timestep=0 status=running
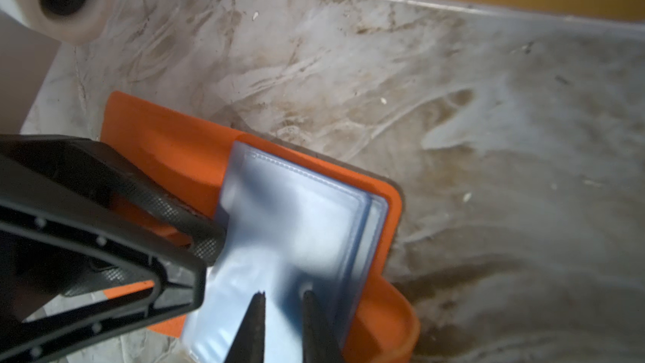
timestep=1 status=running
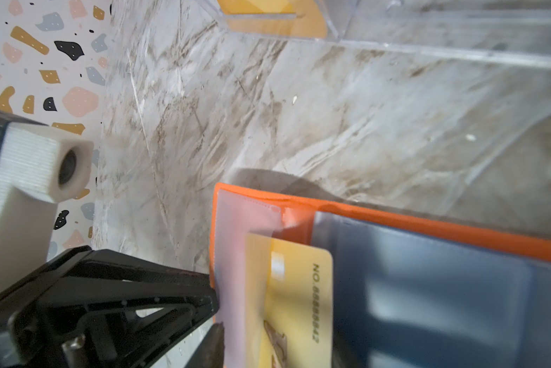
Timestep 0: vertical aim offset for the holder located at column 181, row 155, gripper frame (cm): up 3.4
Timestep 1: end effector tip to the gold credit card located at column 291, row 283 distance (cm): 2.3
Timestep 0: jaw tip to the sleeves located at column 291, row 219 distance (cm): 3.0
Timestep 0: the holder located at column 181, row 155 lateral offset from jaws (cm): left 4.9
